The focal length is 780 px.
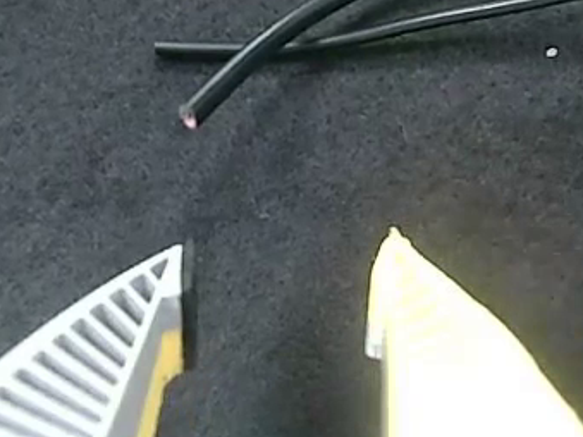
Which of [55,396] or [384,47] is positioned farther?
[384,47]

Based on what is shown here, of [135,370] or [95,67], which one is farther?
[95,67]

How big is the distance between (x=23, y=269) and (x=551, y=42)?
120 mm

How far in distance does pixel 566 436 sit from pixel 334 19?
0.104m

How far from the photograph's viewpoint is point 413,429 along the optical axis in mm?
92

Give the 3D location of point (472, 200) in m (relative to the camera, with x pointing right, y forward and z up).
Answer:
(0.036, 0.161, 0.004)

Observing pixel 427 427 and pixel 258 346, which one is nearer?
pixel 427 427

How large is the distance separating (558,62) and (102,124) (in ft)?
0.318

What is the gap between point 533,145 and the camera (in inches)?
6.42

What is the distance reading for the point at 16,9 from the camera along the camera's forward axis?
17.0 centimetres

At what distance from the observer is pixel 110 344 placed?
4.15 inches

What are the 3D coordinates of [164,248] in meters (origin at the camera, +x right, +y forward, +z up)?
(-0.026, 0.160, -0.006)

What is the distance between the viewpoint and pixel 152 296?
0.118 meters

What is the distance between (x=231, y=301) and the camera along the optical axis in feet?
0.518

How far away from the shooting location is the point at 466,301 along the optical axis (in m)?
0.118

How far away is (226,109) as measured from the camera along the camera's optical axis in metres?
0.165

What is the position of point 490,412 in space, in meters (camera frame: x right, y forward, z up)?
(0.022, 0.094, -0.022)

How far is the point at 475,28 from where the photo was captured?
0.168 m

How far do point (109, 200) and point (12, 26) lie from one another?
4.7cm

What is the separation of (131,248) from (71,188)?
19 millimetres
